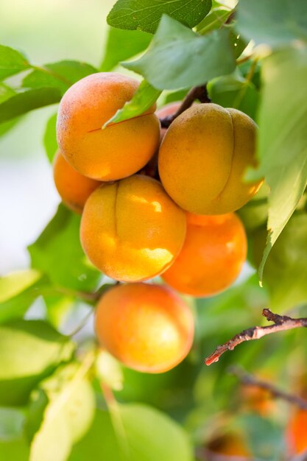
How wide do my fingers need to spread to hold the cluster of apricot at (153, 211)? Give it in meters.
The width across the cluster of apricot at (153, 211) works out to 0.078m.

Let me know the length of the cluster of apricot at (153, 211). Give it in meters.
Based on the photo, the length of the cluster of apricot at (153, 211) is estimated at 0.129m.

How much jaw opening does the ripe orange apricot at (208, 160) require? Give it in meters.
The ripe orange apricot at (208, 160) measures 0.047m across.

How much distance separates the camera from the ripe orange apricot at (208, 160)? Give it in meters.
The depth of the ripe orange apricot at (208, 160) is 0.395m.

